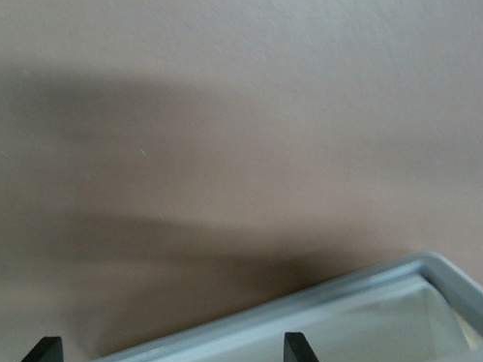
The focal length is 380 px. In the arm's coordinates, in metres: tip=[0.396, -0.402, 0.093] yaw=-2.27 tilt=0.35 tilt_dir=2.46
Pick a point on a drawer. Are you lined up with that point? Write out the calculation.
Drawer: at (274, 347)
Where the gripper would land: (182, 230)
Offset right in the image ≈ 0.061 m
Offset up in the image ≈ -0.079 m
Image right, in the arm's axes = (cos(yaw), sin(yaw)) = (cos(-2.27), sin(-2.27)) = (-0.644, -0.765)
Image up, in the arm's axes = (-sin(yaw), cos(yaw)) = (0.765, -0.644)
Move = offset right · image right + offset up · image up = 0.061 · (-0.644, -0.765) + (-0.079) · (0.765, -0.644) = (-0.100, 0.004) m
Goal = tip + move = (0.396, -0.402) + (-0.100, 0.004) = (0.296, -0.398) m
Length of the move = √((-0.100)² + 0.004²) = 0.100 m
Lined up (within 0.02 m)? 0.100 ≥ 0.02, so no
